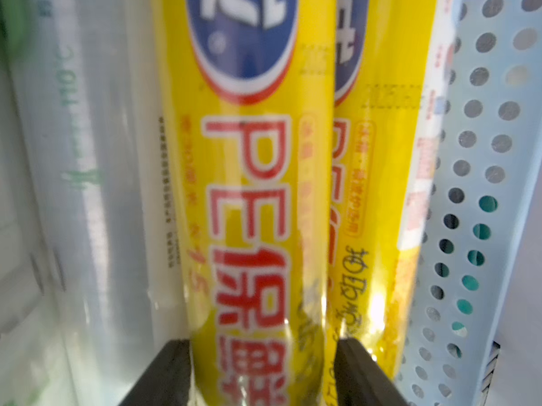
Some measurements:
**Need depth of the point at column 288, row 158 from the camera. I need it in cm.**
6.3 cm

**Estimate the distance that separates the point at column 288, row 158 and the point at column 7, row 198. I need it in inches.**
2.6 in

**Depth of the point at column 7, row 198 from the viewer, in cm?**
6.7 cm

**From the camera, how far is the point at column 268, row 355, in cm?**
7.7 cm

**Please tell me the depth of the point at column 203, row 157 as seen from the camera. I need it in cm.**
6.1 cm

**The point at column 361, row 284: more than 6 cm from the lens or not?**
yes

